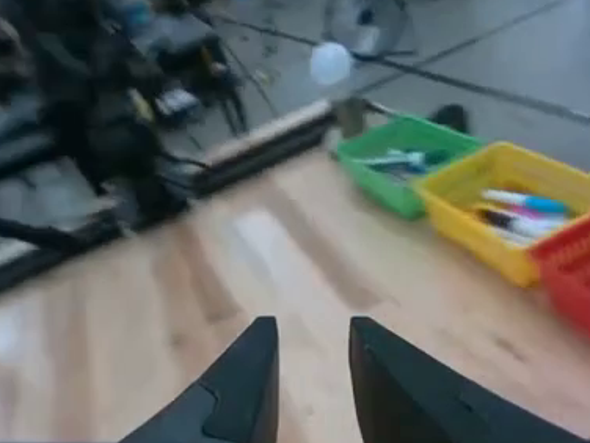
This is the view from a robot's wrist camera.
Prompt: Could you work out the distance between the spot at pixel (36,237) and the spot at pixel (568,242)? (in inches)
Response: A string stretched from the spot at pixel (36,237) to the spot at pixel (568,242) would measure 27.3 inches.

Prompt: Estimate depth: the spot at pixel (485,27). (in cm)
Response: From the lens, the spot at pixel (485,27) is about 323.5 centimeters away.

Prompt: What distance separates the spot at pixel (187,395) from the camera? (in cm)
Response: The spot at pixel (187,395) lies at roughly 6.9 centimeters from the camera.

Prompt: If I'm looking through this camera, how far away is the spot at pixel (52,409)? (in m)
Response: The spot at pixel (52,409) lies at roughly 0.486 meters from the camera.

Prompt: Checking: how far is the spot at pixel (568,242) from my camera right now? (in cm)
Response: The camera is separated from the spot at pixel (568,242) by 42.5 centimeters.

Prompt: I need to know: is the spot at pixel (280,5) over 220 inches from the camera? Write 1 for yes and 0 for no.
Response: 0

